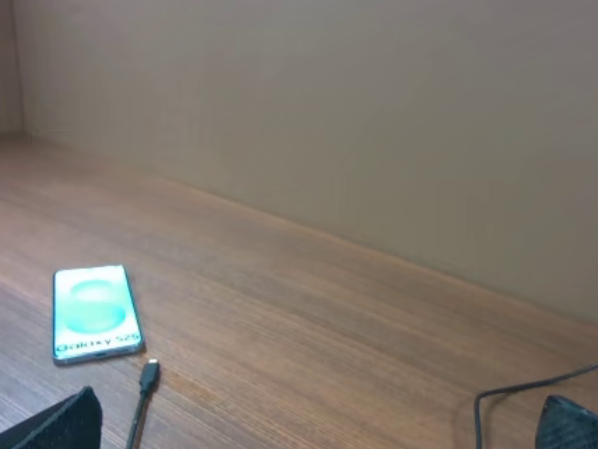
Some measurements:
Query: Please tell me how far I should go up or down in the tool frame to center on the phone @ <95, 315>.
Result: 15.2 cm down
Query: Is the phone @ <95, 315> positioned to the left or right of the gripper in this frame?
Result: left
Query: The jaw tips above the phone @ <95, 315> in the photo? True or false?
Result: false
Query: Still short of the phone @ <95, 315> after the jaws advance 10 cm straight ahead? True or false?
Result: true
